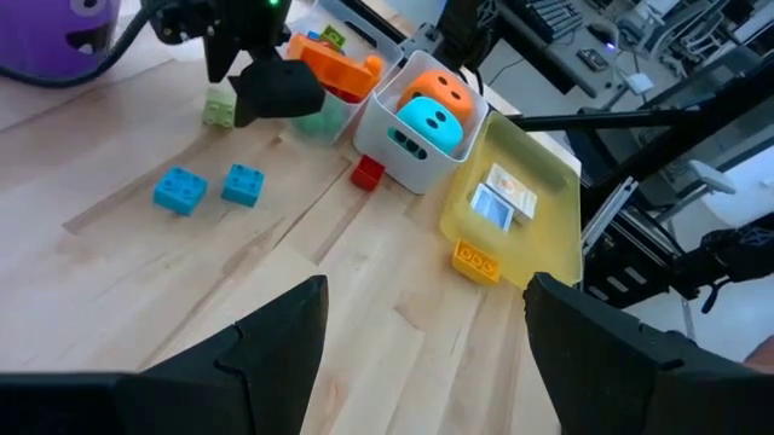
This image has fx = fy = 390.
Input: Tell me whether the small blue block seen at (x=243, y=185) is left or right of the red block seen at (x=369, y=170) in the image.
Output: left
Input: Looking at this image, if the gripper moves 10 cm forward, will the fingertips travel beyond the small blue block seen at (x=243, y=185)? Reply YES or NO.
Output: NO.
